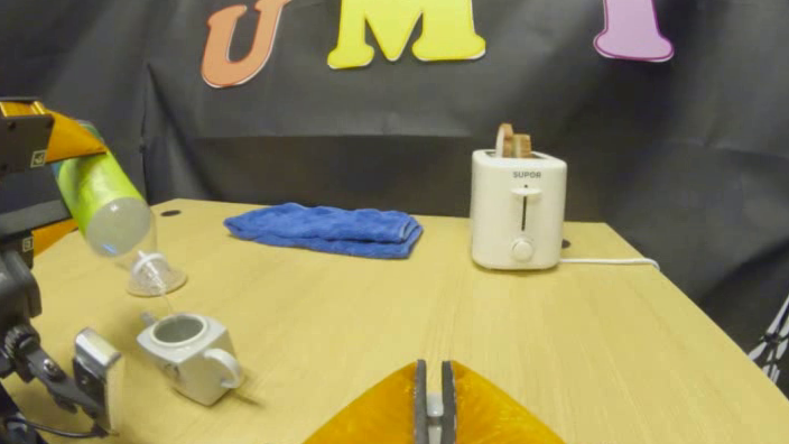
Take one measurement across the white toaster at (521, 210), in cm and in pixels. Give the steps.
Physical size: about 12.7 cm
Edges: (470, 208), (564, 212)
Size in pixels = sqrt((564 - 470)^2 + (212 - 208)^2) = 94 px
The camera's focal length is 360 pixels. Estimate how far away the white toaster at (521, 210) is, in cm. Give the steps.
Depth = focal length * physical size / size in pixels = 360 * 12.7 / 94 = 48.6 cm
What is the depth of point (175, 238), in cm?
54.3
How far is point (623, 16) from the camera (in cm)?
50.6
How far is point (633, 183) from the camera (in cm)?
62.0
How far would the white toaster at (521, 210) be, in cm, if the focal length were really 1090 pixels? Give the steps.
Depth = focal length * physical size / size in pixels = 1090 * 12.7 / 94 = 147.3 cm
